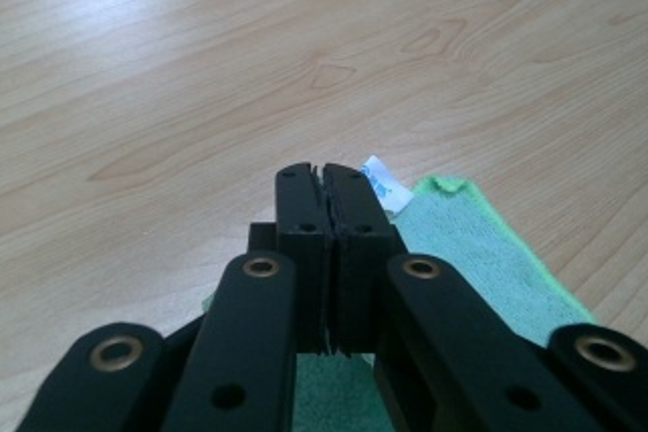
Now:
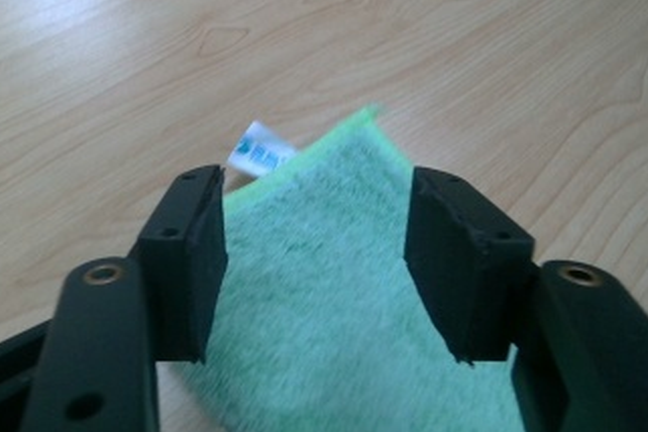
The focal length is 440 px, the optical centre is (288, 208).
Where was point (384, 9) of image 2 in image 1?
[471, 64]
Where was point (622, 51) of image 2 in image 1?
out of view
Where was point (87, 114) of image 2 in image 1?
[219, 128]
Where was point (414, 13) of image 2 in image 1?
[498, 70]
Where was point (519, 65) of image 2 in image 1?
[588, 128]
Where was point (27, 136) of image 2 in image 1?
[169, 141]
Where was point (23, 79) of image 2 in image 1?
[165, 91]
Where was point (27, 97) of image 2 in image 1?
[168, 108]
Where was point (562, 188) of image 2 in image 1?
[622, 243]
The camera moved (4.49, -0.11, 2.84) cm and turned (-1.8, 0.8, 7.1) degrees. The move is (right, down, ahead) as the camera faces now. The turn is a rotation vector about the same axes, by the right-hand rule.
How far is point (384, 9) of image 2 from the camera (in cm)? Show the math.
Same point in image 1: (471, 64)
Lens distortion: small
Corrected for the turn = (471, 64) rotated by (1.8, -0.8, -7.1) degrees = (446, 28)
Disparity in x = 446 − 384 = 62 px
Pixels from centre = 446 − 288 = 158 px
Depth = (focal length × move right − pixels from centre × move ahead) ÷ disparity = (440 × 4.49 − 158 × 2.84) ÷ 62 = (1975.6 − 448.72) ÷ 62 = 1526.88 ÷ 62 = 24.6 cm
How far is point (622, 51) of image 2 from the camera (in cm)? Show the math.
Same point in image 1: out of view, so can't triangulate
Depth ≈ 24.8 cm
